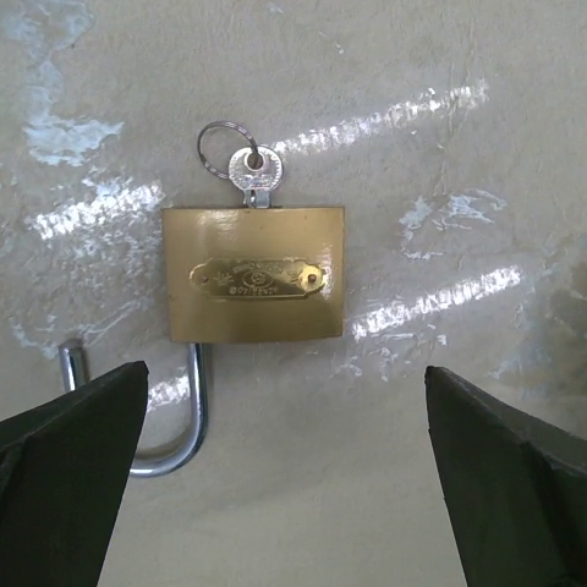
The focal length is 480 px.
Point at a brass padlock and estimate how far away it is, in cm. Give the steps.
Pixel: (256, 269)
Endpoints: (253, 141), (253, 341)
Span in pixels = 341 - 141 = 200 px
Actual span ≈ 7.3 cm
Distance from the camera = focal length * actual span / span in pixels = 480 * 7.3 / 200 = 17.5 cm
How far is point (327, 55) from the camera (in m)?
0.176
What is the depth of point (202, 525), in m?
0.212
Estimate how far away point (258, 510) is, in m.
0.214
